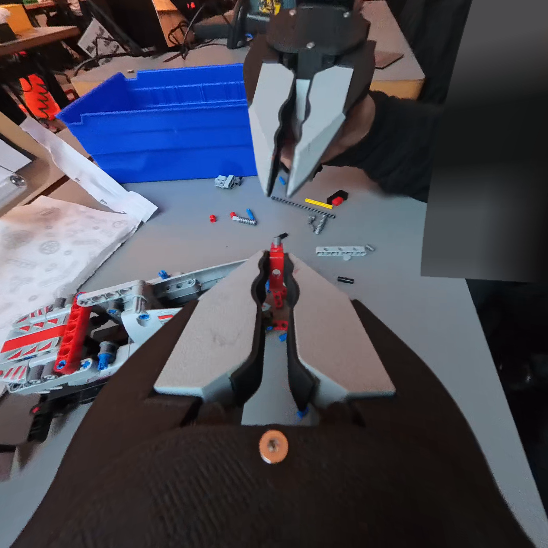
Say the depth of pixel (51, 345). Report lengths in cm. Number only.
14.6
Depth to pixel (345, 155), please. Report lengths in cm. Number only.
28.2
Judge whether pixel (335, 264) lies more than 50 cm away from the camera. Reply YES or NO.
NO
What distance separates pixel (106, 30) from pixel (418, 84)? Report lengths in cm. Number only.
327.1
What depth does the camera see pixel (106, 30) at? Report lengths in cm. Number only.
233.4
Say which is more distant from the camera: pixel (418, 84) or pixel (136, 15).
pixel (136, 15)
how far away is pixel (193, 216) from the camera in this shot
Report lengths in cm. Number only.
33.6
